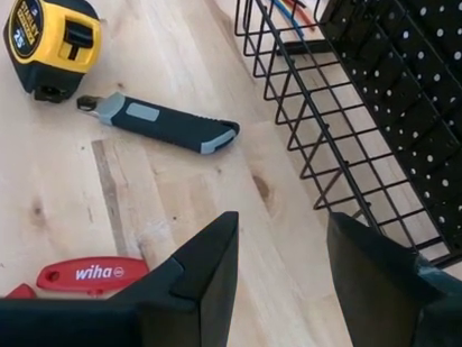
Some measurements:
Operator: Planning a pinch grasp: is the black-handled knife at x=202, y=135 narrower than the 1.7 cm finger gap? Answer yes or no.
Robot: no
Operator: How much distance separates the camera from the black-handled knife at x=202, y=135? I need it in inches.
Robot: Close to 13.0 in.
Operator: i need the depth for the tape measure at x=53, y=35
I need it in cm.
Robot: The tape measure at x=53, y=35 sits about 28.9 cm away.
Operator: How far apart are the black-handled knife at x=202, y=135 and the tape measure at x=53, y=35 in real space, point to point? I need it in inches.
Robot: Just about 5.7 in.
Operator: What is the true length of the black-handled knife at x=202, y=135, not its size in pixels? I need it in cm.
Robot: I'd say 15.1 cm.
